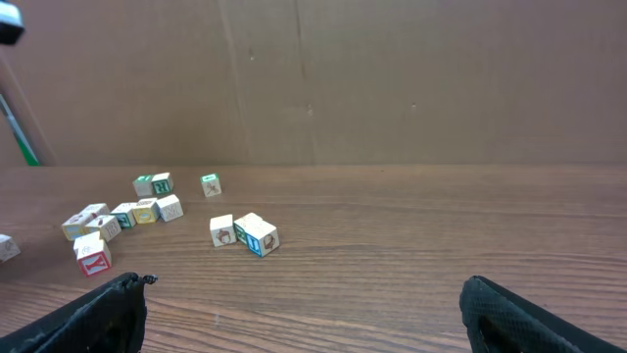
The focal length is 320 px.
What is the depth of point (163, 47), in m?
0.64
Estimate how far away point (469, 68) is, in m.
0.52
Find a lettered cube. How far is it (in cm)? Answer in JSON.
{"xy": [147, 207], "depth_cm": 50.3}
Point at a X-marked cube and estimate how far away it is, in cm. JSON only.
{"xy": [105, 225], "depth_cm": 47.1}
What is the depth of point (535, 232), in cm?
38.8
